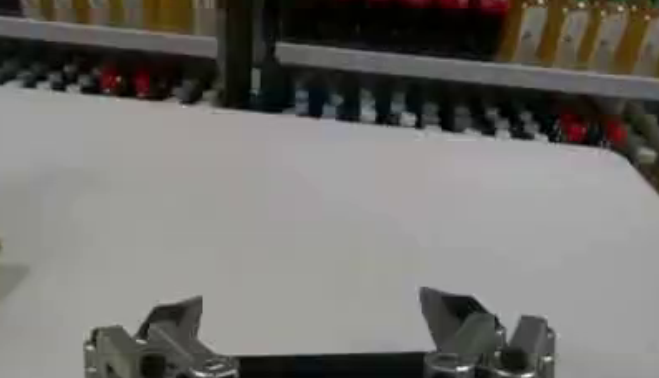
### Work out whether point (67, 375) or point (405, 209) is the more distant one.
Point (405, 209).

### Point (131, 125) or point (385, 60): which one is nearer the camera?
Point (131, 125).

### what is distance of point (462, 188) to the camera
50.4 centimeters.

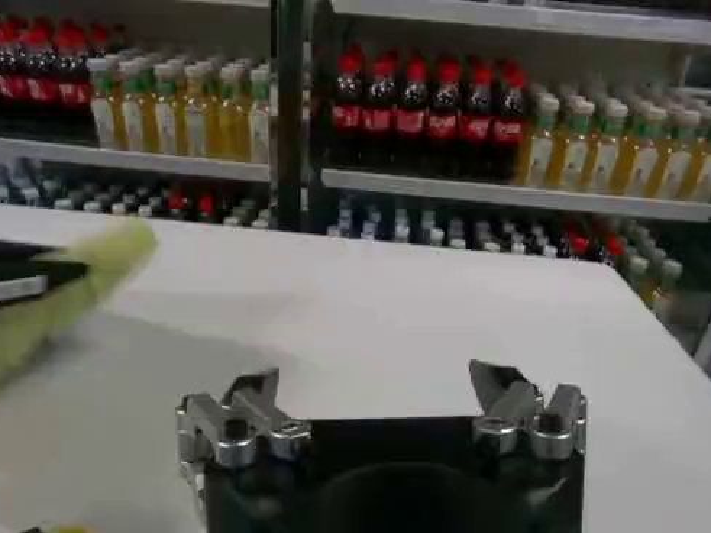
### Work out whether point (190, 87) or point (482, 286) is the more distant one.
Point (190, 87).

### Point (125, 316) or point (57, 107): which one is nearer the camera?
Point (125, 316).

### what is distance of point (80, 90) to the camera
108.5 centimeters.

